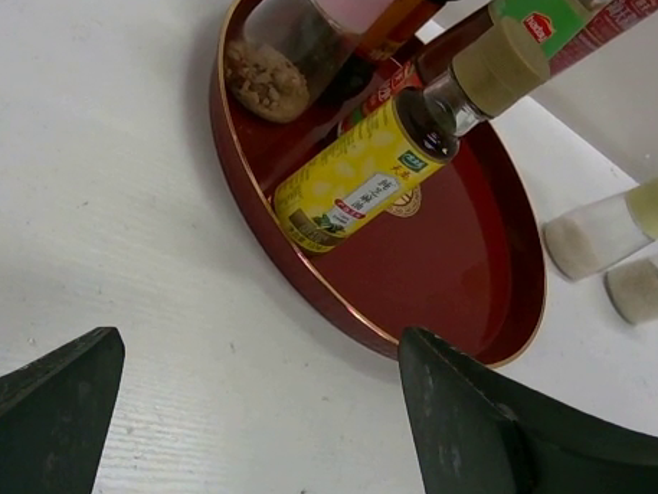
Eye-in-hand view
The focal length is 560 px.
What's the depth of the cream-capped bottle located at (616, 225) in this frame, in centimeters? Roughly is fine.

50 centimeters.

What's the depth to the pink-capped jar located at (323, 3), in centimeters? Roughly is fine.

29 centimeters.

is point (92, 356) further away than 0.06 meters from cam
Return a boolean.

True

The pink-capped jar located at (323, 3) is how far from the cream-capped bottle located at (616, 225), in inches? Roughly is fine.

13 inches.

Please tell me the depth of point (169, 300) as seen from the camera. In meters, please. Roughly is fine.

0.25 meters.

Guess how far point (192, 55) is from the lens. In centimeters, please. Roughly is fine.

33 centimeters.

